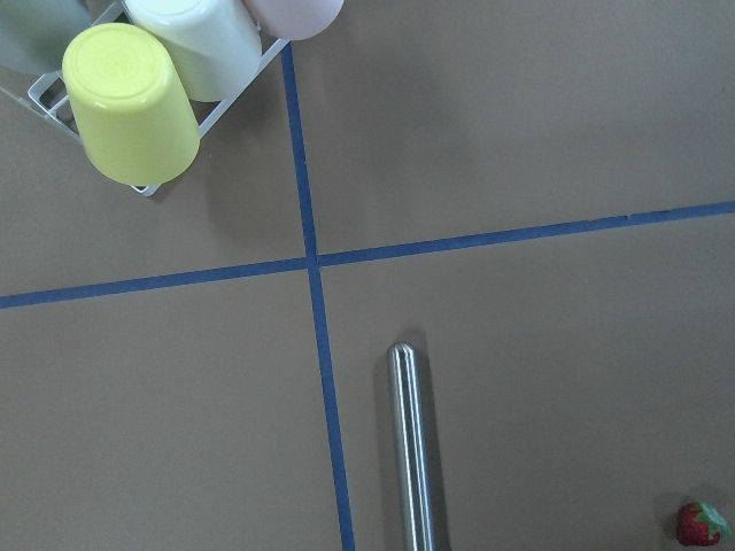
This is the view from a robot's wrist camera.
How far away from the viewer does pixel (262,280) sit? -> Maybe 0.437m.
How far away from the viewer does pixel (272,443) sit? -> Maybe 0.425m.
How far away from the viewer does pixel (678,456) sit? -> Maybe 0.429m.
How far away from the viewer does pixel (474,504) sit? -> Maybe 0.423m.
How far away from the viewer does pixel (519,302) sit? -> Maybe 0.438m.
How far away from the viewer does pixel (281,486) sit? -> Maybe 0.423m.
